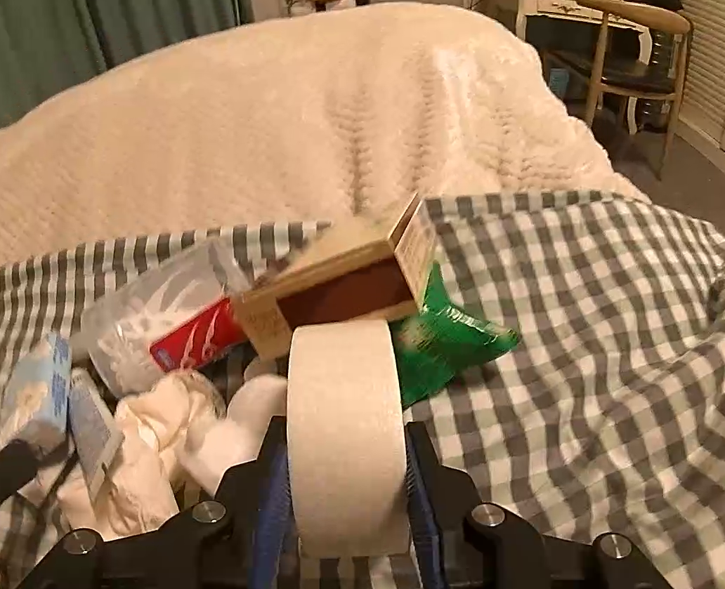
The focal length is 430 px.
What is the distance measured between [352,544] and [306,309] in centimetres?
8.3

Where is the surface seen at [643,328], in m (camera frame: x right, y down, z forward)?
(0.146, 0.016, 0.191)

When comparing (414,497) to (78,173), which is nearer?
(414,497)

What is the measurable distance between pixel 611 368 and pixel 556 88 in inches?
78.74

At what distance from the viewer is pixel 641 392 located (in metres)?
0.159

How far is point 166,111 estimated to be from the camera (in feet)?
1.199

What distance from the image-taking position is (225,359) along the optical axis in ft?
0.728

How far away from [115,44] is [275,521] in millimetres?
2388

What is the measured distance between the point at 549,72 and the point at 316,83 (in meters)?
1.730

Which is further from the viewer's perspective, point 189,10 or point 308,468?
point 189,10

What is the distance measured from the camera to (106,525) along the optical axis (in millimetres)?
136

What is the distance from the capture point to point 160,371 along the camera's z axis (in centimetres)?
19.5

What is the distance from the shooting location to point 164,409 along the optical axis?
17.4 centimetres

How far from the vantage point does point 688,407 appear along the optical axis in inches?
5.62

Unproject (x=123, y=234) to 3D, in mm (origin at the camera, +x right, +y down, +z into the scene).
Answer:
(-186, -49, 300)

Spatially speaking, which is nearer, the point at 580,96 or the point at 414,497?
the point at 414,497

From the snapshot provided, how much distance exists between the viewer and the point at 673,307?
0.632 feet

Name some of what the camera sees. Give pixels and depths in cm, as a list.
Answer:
- brown carton (342,277): 15.1 cm
- checked cloth (630,354): 18.5 cm
- tape roll (345,446): 10.0 cm
